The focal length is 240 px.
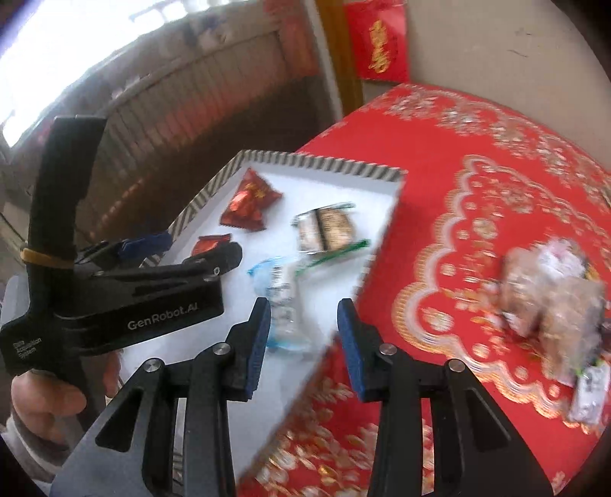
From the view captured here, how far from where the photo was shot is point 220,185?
299 mm

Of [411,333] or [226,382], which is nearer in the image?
[226,382]

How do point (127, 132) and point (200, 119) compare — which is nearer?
point (127, 132)

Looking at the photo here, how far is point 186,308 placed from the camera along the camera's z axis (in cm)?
10.3

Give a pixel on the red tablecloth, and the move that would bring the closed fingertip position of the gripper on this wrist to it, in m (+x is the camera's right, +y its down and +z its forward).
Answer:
[439,191], offset (0.154, -0.102, 0.100)

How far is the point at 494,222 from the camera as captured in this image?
0.187 m

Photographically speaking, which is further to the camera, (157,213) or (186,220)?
(157,213)

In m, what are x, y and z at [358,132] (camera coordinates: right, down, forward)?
(0.089, -0.189, 0.337)

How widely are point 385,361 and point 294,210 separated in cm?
21.4

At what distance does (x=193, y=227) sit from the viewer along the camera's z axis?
279 mm

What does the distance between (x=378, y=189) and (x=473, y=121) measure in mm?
299

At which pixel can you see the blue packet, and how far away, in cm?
(279,298), 17.6 cm

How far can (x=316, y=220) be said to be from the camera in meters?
0.211

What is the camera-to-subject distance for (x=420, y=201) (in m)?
0.228

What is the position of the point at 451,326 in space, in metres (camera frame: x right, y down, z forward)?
(0.117, 0.060, 0.151)

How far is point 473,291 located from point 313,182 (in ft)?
0.698

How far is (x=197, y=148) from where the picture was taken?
42.2 centimetres

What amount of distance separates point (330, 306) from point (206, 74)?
479 mm

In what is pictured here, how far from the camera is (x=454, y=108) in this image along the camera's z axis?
1.114ft

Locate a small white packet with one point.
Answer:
[588, 390]
